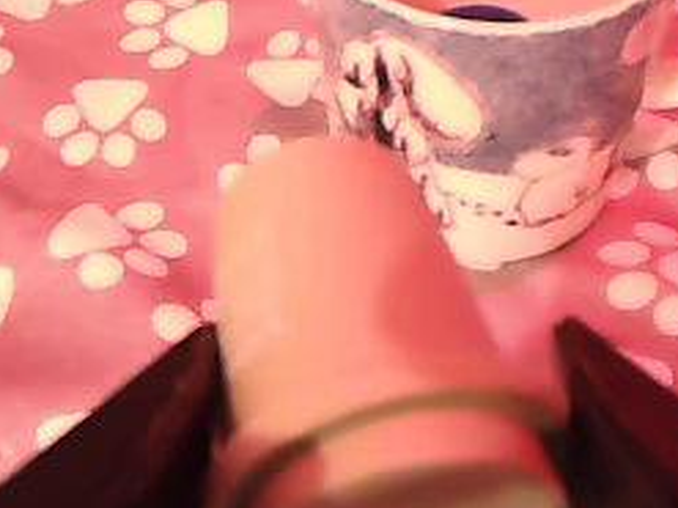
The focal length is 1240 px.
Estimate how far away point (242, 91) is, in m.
0.33
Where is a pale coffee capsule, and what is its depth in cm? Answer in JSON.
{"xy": [366, 394], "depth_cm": 9.4}
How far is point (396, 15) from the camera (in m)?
0.24
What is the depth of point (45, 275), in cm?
29.0
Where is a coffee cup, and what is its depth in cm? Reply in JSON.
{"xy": [503, 37], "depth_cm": 23.6}
